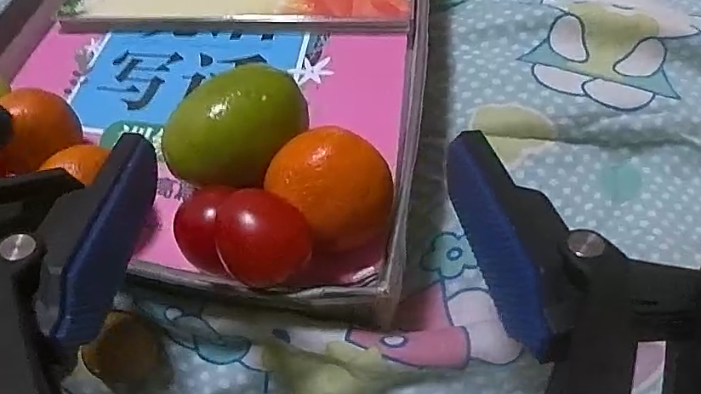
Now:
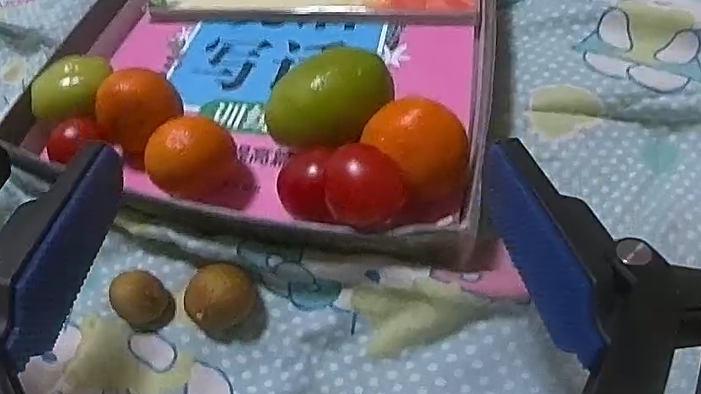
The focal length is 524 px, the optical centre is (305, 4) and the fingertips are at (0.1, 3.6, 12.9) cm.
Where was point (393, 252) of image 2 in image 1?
[302, 311]
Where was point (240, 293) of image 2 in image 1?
[140, 346]
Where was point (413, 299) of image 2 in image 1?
[328, 362]
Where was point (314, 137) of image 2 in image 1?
[212, 175]
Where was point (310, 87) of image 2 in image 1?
[209, 115]
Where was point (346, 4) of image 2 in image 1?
[265, 11]
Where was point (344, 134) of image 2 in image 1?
[246, 171]
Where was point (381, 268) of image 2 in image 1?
[290, 328]
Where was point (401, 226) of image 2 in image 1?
[306, 289]
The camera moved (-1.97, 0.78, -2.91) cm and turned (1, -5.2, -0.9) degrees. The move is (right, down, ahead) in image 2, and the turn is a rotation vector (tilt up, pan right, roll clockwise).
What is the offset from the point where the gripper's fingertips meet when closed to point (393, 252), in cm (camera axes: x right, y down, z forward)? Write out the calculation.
In image 1: (302, 311)
Lens distortion: too large to triangulate
Estimated depth ≈ 16.0 cm
Right of the camera ≈ 2.9 cm
Down from the camera ≈ 8.3 cm
From the fingertips = (right, down, depth) - fingertips = (2.9, 8.3, 16.0) - (0.1, 3.6, 12.9) = (2.8, 4.7, 3.1) cm
If I closed now, would that point be between the fingertips? no
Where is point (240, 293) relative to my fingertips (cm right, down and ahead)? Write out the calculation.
In image 1: (140, 346)
Lens distortion: too large to triangulate
Estimated depth ≈ 16.8 cm
Right of the camera ≈ -2.4 cm
Down from the camera ≈ 10.5 cm
From the fingertips = (right, down, depth) - fingertips = (-2.4, 10.5, 16.8) - (0.1, 3.6, 12.9) = (-2.5, 6.9, 3.9) cm
If I closed now, would that point be between the fingertips? no
